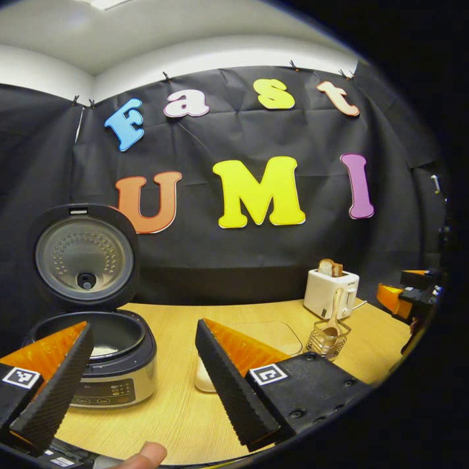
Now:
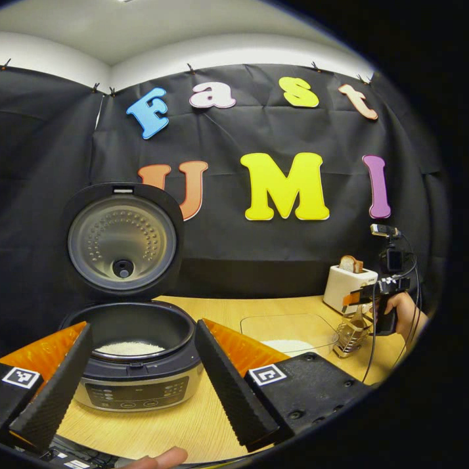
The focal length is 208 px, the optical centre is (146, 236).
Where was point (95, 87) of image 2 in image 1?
[75, 99]
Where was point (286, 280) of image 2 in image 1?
[263, 286]
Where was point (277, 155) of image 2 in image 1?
[250, 161]
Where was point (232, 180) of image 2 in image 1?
[206, 189]
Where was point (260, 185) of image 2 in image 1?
[232, 193]
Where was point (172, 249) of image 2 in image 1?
[130, 263]
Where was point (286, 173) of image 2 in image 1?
[258, 179]
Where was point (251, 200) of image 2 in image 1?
[224, 208]
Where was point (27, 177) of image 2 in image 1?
[10, 192]
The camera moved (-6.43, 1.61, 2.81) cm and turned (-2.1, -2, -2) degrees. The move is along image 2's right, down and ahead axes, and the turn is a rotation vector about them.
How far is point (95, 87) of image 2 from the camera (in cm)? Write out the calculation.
In image 1: (75, 99)
Lens distortion: too large to triangulate
Depth ≈ 92.3 cm
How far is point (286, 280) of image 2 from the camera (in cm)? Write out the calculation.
In image 1: (263, 286)
Lens distortion: too large to triangulate
Depth ≈ 63.1 cm
